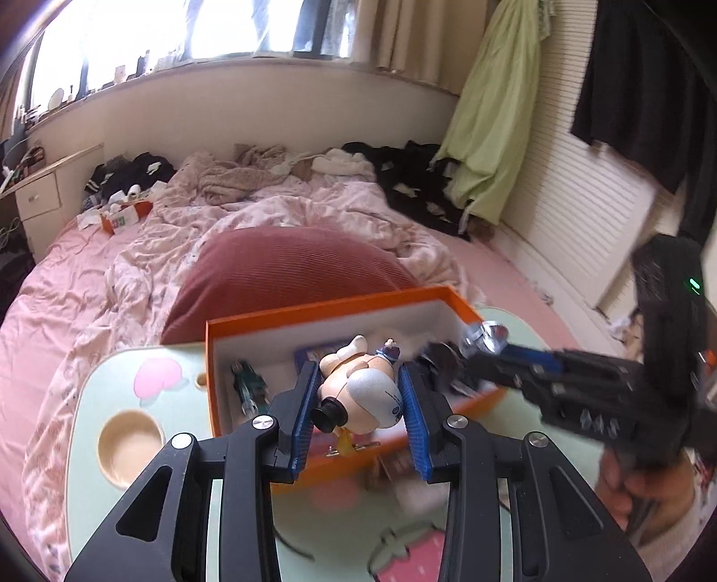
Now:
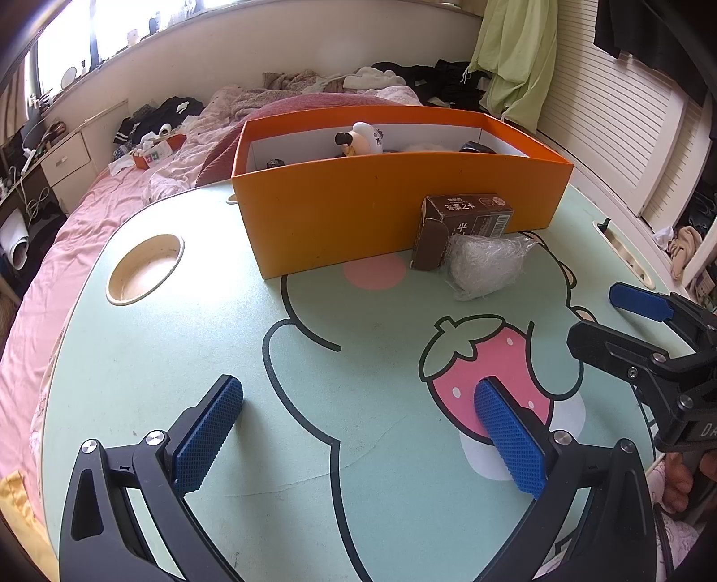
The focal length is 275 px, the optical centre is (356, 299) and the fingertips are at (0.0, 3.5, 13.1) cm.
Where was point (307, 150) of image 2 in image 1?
[272, 348]
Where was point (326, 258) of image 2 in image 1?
[298, 485]
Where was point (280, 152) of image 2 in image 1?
[246, 351]
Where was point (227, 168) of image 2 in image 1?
[192, 331]
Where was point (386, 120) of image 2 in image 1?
[348, 312]
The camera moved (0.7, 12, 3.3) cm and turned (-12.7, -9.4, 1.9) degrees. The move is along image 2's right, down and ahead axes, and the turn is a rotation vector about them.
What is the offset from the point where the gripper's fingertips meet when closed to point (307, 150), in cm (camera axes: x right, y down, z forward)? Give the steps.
Match in image 1: (272, 348)
Lens distortion: too large to triangulate
Depth by eye ~ 20.8 cm
Right of the camera ~ -4.2 cm
Down from the camera ~ -12.8 cm
Offset = (right, down, depth) - fingertips = (-4.2, -12.8, 20.8) - (0.0, 3.5, 13.1) = (-4.2, -16.3, 7.7) cm
Between the fingers? no
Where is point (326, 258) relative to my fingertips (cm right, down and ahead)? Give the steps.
Match in image 1: (298, 485)
Lens distortion: too large to triangulate
Depth by eye ~ 15.5 cm
Right of the camera = (x - centre x) * depth / focal length = (326 - 356) * 15.5 / 275 = -1.7 cm
Down from the camera = (y - centre y) * depth / focal length = (258 - 299) * 15.5 / 275 = -2.3 cm
Offset = (right, down, depth) - fingertips = (-1.7, -2.3, 15.5) - (0.0, 3.5, 13.1) = (-1.7, -5.8, 2.4) cm
Between the fingers? no
